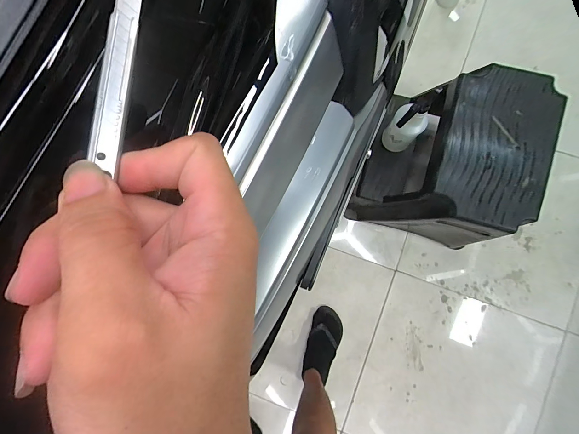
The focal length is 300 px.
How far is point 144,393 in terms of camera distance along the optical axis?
7.9cm

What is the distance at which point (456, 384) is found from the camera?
3.379 feet

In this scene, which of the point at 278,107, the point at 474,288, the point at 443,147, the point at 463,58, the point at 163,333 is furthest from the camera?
the point at 463,58

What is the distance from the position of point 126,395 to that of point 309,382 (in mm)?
910

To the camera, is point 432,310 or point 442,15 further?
point 442,15

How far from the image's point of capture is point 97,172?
0.11 metres

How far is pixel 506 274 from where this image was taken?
987 millimetres

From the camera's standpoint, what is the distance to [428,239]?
1.04 meters

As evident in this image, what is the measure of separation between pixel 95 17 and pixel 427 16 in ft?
4.68

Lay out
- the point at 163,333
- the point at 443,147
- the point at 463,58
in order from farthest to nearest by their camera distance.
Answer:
the point at 463,58
the point at 443,147
the point at 163,333

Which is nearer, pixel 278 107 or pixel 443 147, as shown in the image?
pixel 278 107

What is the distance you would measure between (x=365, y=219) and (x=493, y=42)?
0.82 m

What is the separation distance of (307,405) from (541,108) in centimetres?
94.1

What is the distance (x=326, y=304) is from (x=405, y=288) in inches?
10.94

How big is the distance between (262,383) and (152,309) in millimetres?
1104

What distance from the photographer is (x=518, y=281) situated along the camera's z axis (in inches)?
39.02

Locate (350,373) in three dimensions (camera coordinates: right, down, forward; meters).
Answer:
(0.209, 0.540, 1.039)

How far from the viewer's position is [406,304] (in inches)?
40.93

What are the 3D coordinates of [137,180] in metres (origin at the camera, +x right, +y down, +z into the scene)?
(-0.062, -0.015, 0.122)

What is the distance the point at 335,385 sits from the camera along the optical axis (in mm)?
1038

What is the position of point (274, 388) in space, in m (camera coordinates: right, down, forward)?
(-0.051, 0.589, 1.033)

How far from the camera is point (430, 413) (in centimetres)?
100.8
